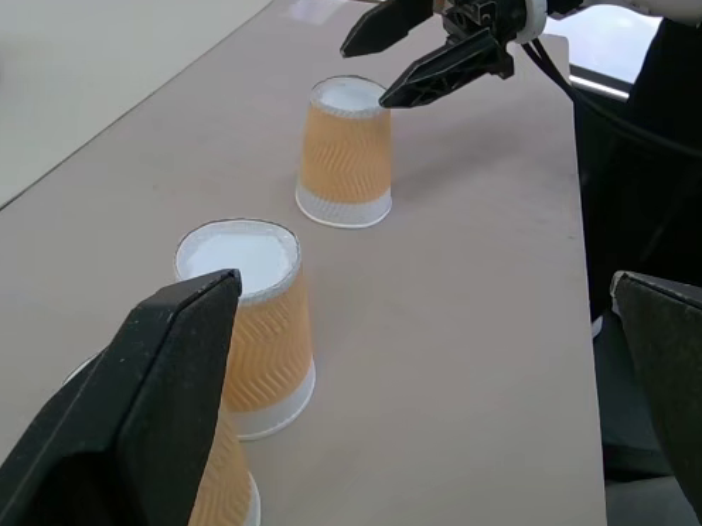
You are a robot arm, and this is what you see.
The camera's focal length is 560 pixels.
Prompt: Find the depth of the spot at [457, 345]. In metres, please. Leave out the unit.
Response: 0.311

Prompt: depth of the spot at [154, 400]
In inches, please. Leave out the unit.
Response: 2.6

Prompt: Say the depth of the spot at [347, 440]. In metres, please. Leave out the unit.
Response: 0.264

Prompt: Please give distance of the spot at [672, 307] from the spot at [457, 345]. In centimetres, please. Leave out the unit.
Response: 23.3

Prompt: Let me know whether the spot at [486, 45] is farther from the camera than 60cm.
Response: Nope

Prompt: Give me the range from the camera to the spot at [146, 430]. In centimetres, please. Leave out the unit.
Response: 6.5

